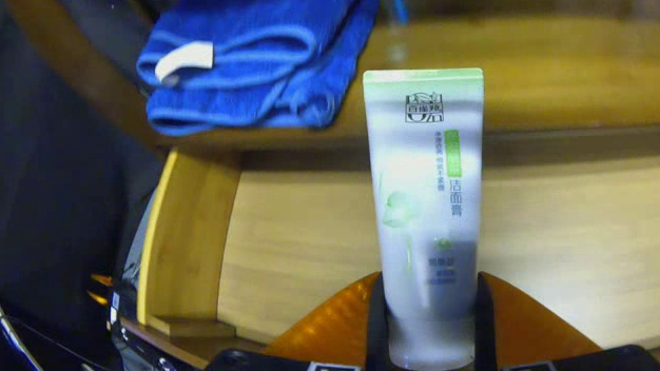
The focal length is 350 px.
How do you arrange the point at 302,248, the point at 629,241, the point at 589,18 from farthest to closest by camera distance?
the point at 302,248
the point at 629,241
the point at 589,18

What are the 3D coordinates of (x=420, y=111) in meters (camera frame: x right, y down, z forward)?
(0.025, -0.024, 0.093)

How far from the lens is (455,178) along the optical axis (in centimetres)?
9.9

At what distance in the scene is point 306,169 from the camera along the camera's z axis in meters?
0.368

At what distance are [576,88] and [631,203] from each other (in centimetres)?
15.7

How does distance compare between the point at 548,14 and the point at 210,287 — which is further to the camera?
the point at 210,287

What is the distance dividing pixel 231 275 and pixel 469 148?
1.098 ft

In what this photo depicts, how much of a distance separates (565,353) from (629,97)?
19.4cm

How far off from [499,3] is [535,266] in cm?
26.3

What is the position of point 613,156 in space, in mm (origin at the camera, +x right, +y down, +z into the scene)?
(260, -24, 242)

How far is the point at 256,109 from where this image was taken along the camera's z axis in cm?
23.0

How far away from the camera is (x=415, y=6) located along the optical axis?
257mm

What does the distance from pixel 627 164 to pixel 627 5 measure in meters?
0.176

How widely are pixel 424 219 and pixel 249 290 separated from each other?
0.960ft

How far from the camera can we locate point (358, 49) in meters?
0.243

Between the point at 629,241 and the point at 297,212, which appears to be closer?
the point at 629,241

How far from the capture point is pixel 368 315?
0.360ft

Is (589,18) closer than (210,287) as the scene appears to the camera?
Yes

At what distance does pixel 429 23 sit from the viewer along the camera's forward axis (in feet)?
0.792

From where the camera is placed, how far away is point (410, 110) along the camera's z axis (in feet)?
0.308

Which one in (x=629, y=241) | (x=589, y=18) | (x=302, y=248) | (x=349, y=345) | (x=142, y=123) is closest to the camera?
(x=349, y=345)

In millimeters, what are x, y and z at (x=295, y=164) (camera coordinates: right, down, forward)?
(-38, -25, 375)

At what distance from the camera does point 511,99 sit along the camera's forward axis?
0.609ft
